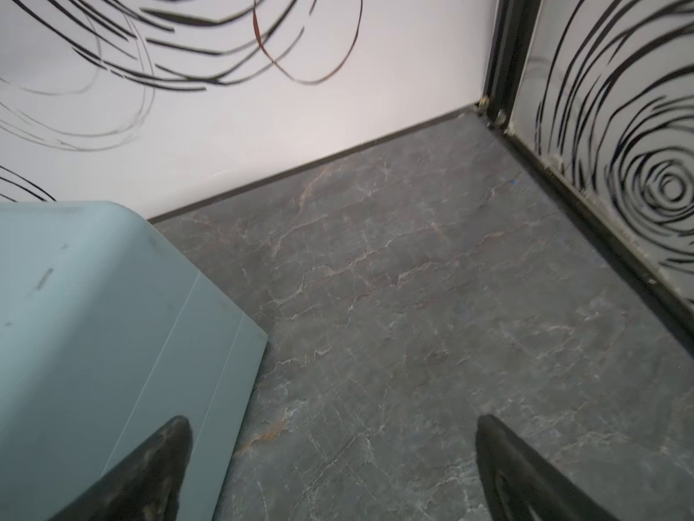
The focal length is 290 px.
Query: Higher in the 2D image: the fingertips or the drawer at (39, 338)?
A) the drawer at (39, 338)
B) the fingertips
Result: A
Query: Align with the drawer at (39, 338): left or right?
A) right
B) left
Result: B
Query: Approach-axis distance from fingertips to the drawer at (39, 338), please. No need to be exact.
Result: 2 cm
